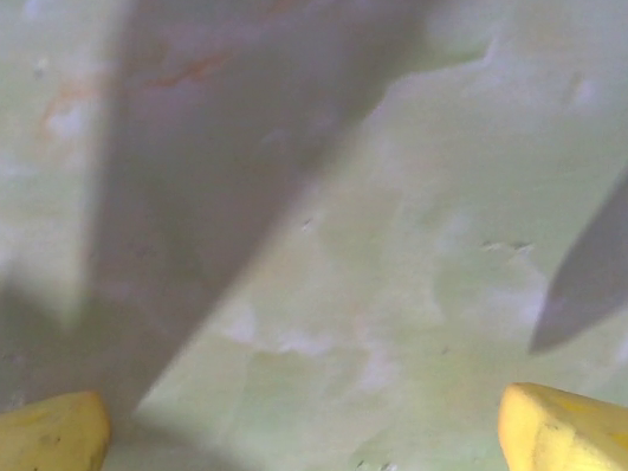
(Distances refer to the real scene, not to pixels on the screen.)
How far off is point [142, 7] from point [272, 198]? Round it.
around 4 centimeters
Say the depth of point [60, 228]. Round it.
around 9 centimeters
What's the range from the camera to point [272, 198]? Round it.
around 9 centimeters
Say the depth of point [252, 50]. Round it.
around 8 centimeters
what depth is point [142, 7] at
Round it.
around 8 centimeters
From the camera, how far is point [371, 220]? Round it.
around 9 centimeters
